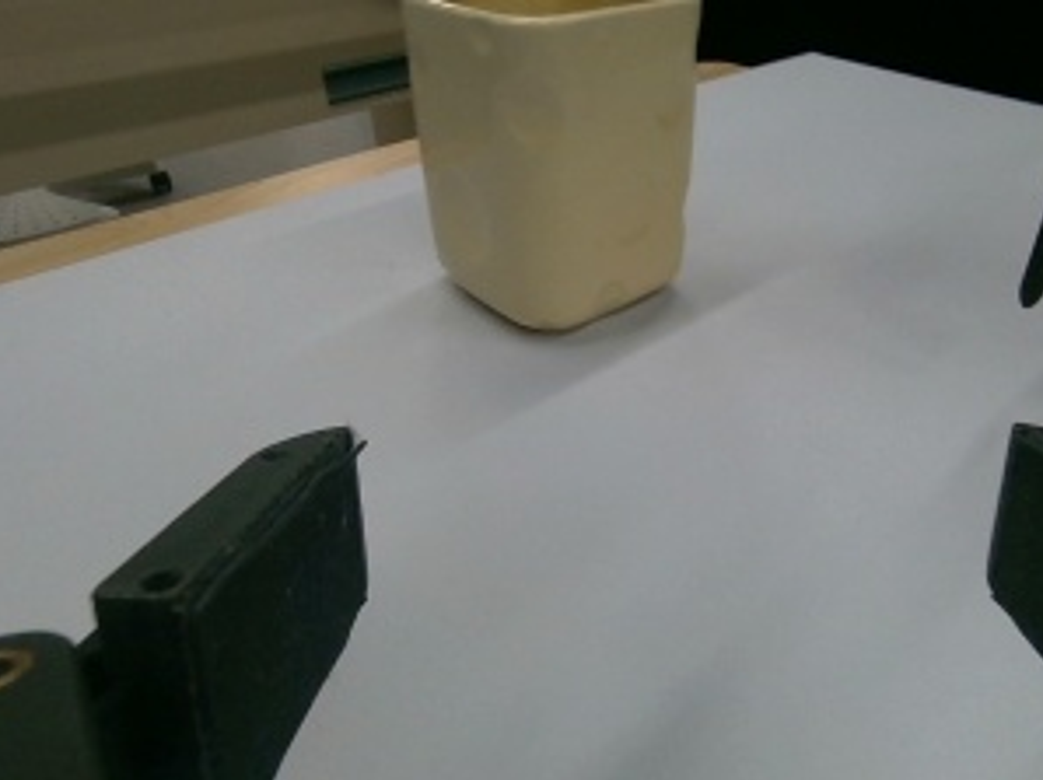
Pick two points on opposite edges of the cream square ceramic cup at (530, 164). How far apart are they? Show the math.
Real size ≈ 9.4 cm
Edges: (425, 164), (687, 164)
Size in the image = 687 - 425 = 262 px
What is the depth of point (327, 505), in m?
0.083
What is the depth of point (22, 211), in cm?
152.9
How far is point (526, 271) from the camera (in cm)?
26.3
